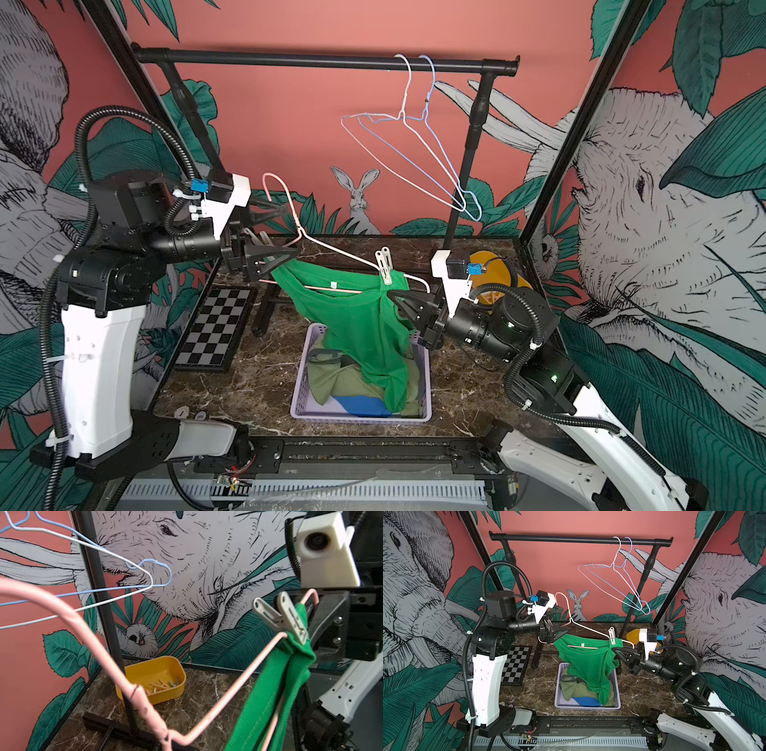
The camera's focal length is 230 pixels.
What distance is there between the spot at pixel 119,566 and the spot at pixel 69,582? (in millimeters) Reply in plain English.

Close to 187mm.

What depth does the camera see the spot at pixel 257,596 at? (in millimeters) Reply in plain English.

Roughly 805mm.

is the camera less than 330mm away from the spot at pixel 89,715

nope

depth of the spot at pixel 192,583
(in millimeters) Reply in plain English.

Maybe 825mm.

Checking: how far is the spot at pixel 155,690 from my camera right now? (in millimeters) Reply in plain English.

Around 813mm.

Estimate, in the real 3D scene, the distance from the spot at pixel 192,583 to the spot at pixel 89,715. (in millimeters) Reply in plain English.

Somewhere around 541mm.

